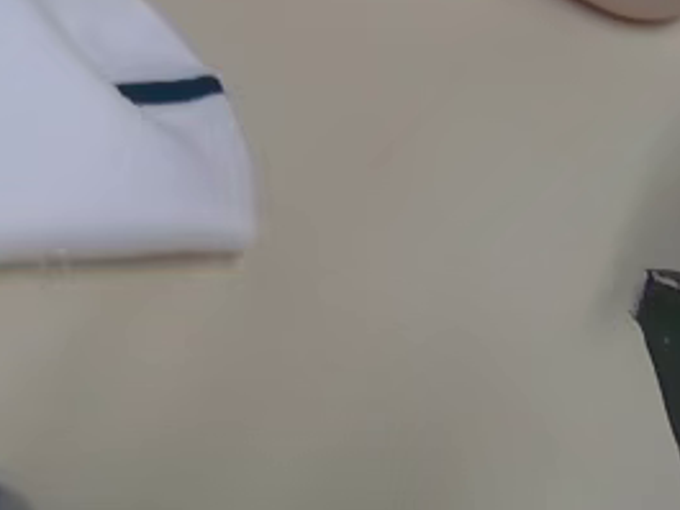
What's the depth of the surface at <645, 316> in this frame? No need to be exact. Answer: ~11 cm
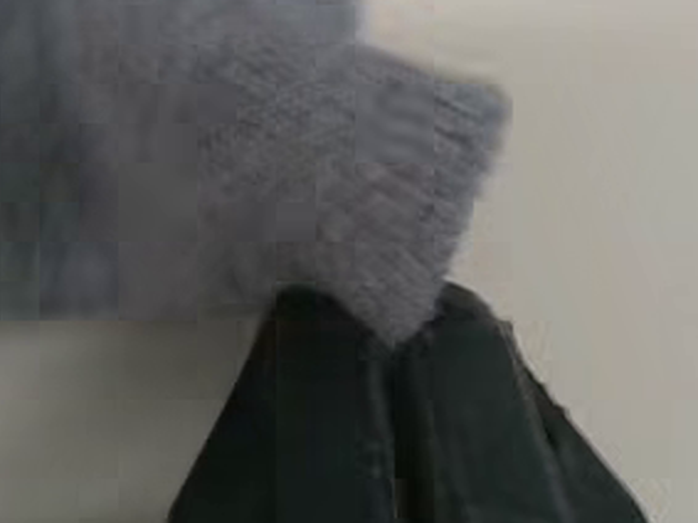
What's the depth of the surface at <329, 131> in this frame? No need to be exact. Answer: ~7 cm
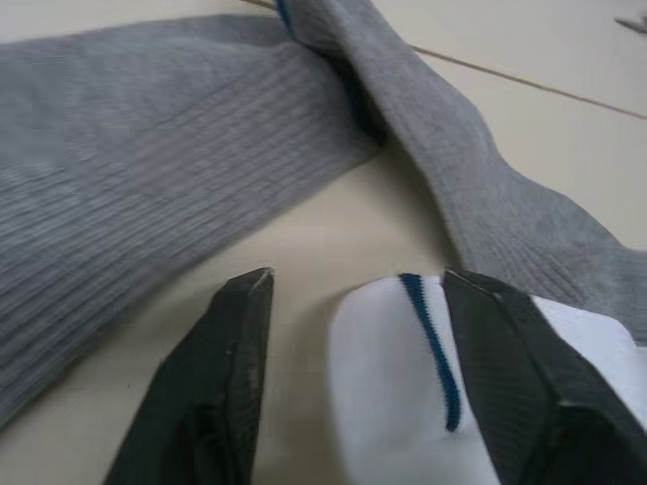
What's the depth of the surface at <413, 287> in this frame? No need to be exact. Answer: ~11 cm
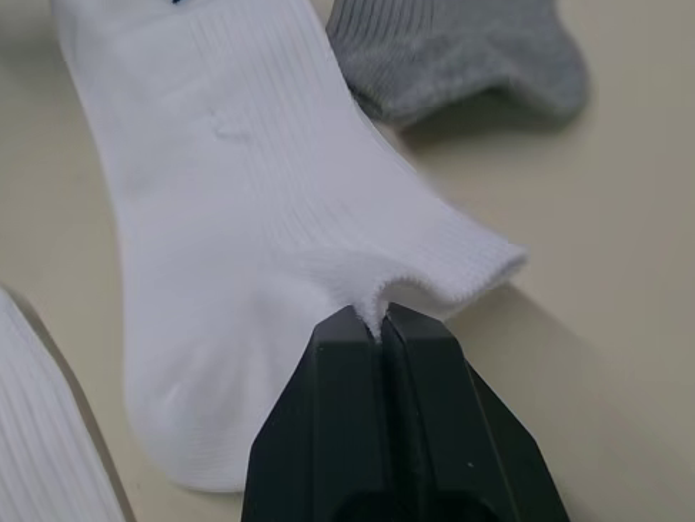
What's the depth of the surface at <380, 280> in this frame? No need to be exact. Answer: ~10 cm
